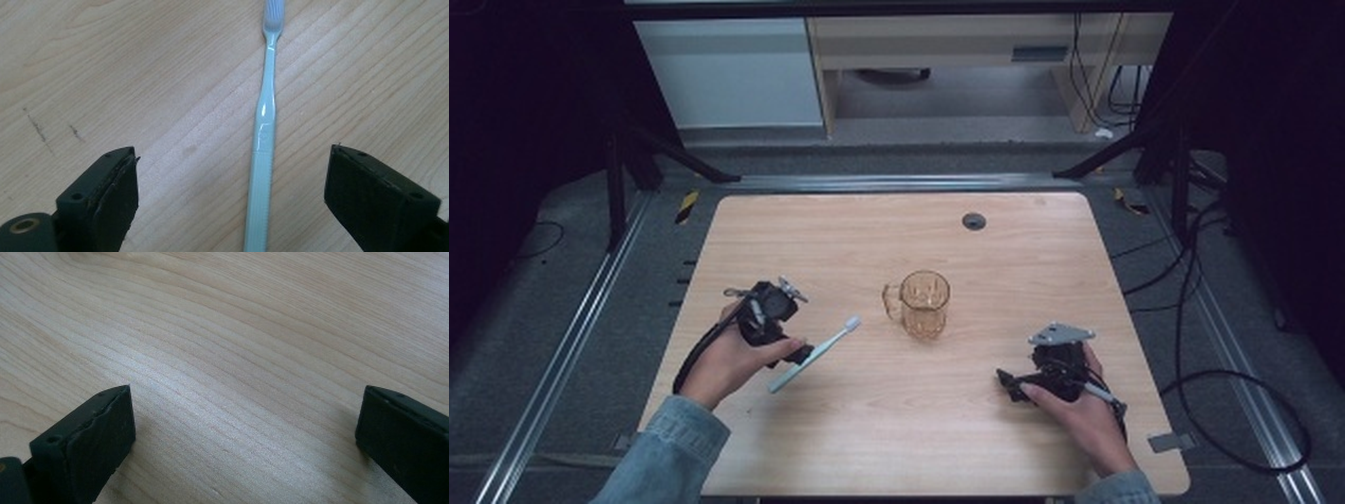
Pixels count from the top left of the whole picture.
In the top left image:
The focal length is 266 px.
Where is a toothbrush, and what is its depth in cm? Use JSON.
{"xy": [262, 164], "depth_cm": 15.8}
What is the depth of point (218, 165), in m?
0.165
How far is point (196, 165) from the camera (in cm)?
16.6
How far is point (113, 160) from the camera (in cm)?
8.5
